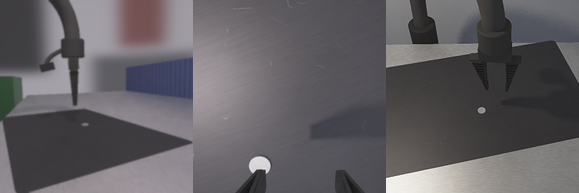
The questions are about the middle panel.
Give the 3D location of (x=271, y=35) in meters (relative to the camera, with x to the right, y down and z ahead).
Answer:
(-0.015, -0.051, 0.158)

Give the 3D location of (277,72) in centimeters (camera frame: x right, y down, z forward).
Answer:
(-1.0, -2.1, 16.5)

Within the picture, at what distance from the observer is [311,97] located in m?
0.169

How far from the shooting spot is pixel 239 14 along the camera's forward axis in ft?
0.508

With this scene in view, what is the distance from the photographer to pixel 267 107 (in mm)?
172

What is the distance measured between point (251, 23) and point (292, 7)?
3.7 centimetres

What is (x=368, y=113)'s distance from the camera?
0.172 metres

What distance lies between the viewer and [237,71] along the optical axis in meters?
0.165

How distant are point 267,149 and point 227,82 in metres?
0.073

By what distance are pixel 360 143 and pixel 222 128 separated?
5.24 inches

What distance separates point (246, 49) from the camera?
16.1cm

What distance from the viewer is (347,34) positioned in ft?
0.516

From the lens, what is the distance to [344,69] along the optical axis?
164 mm

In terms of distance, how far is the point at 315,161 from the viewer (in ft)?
0.602

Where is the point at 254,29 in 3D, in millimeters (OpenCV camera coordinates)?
(-29, -56, 157)
